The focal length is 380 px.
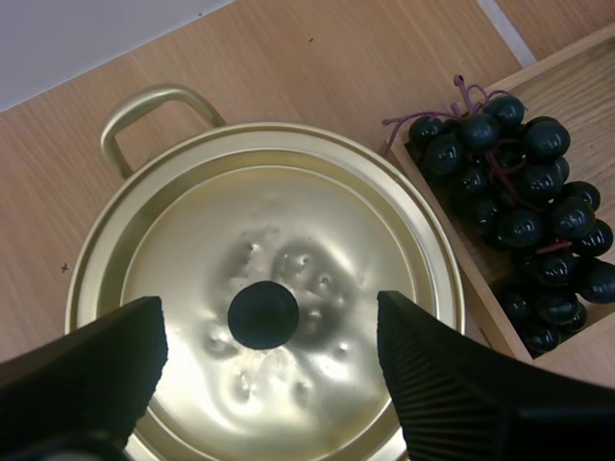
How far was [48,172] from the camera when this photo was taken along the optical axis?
9.62 inches

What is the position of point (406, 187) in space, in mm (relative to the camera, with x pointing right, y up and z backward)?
(43, 19, -172)

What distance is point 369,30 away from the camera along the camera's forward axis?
26.7cm

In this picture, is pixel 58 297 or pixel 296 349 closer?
pixel 296 349

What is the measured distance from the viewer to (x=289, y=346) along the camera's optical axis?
15.8 cm

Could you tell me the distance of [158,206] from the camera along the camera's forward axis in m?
0.172

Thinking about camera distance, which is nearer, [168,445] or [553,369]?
[168,445]

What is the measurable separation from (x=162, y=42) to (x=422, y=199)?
0.707 feet

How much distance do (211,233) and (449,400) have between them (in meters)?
0.128

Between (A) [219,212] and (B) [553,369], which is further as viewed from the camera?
(B) [553,369]

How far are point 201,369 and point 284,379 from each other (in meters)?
0.036

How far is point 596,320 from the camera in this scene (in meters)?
0.217

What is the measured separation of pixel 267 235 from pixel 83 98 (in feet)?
0.612

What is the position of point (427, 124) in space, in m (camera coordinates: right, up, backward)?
(0.064, 0.059, -0.211)

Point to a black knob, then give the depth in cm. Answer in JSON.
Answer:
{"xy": [262, 315], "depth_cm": 13.6}

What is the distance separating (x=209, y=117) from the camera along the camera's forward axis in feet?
0.575

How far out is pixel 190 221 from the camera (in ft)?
0.567

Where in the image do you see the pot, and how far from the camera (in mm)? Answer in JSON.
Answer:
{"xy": [145, 107], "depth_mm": 159}

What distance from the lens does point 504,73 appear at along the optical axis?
0.264 metres
